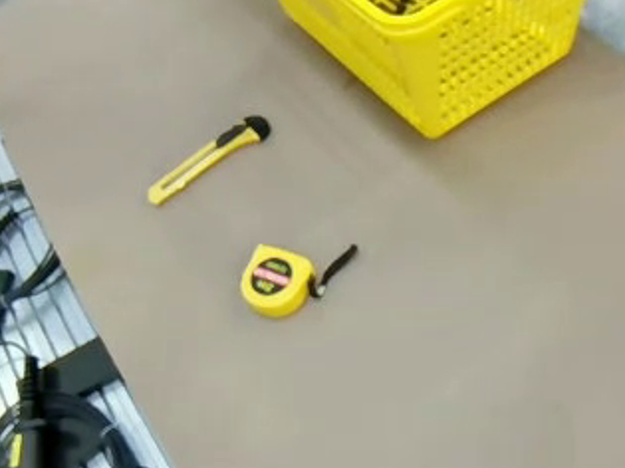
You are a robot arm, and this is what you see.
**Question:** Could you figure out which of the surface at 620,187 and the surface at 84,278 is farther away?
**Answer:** surface at 84,278

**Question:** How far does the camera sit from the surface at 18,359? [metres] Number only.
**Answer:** 0.860

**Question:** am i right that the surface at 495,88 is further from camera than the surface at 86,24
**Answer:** no

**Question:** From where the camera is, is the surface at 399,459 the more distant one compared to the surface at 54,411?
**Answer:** no

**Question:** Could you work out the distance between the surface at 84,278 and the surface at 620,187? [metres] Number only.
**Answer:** 0.528

